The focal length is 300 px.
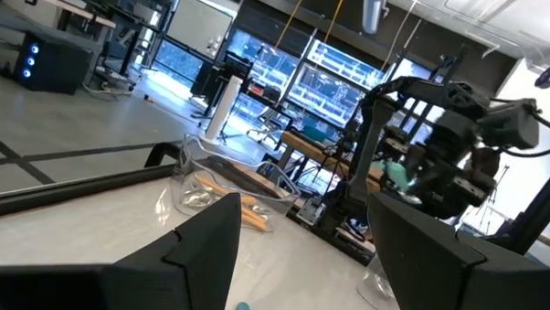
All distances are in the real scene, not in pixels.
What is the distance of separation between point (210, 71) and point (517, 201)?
4.426 metres

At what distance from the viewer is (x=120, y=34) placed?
145.83 inches

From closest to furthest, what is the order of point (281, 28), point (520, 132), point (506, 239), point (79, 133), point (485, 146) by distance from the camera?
point (520, 132) → point (485, 146) → point (506, 239) → point (79, 133) → point (281, 28)

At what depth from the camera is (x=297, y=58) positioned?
14.688 ft

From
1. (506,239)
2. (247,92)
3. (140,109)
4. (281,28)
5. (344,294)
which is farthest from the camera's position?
(281,28)

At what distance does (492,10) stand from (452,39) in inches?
26.68

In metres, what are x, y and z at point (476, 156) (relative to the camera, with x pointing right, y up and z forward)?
(0.324, -0.003, 0.468)

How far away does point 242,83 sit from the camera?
3807 mm

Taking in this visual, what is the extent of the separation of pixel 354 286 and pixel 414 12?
4488mm

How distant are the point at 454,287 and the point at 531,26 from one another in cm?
458.0

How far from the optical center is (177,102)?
174.88 inches

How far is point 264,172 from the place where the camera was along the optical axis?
92.6 centimetres

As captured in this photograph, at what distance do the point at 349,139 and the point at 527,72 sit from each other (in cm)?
311.2

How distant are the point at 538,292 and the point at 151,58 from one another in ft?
18.102

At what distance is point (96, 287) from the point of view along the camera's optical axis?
0.036 metres

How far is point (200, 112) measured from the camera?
4.526 m

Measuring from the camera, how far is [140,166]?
93.13 inches

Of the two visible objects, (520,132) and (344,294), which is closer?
(520,132)

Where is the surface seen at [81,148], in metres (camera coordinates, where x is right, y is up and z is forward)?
(-1.438, 0.047, 2.198)

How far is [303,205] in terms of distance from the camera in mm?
859

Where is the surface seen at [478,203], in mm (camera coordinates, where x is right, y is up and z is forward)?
(322, -77, 460)

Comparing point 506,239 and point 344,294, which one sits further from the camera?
point 506,239
